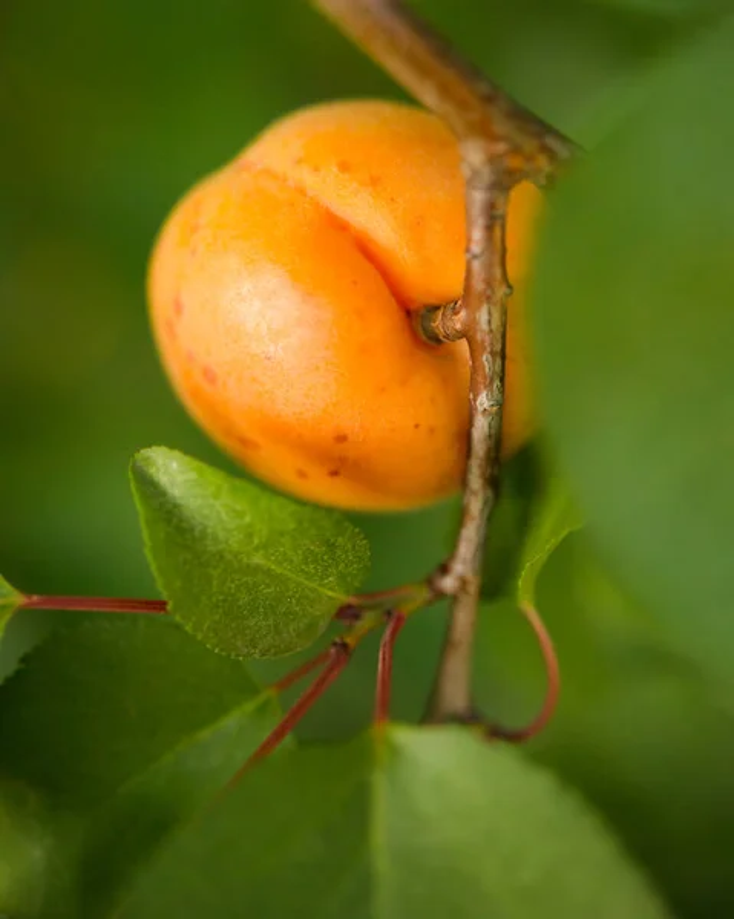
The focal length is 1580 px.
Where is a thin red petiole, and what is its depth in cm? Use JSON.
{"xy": [95, 604], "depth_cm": 18.3}
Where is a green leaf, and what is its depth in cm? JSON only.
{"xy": [396, 841], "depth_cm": 15.8}
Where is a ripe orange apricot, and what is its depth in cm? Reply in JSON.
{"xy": [333, 307], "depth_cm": 16.6}
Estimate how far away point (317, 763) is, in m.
0.164
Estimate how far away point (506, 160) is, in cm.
15.2
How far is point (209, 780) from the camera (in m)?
0.178
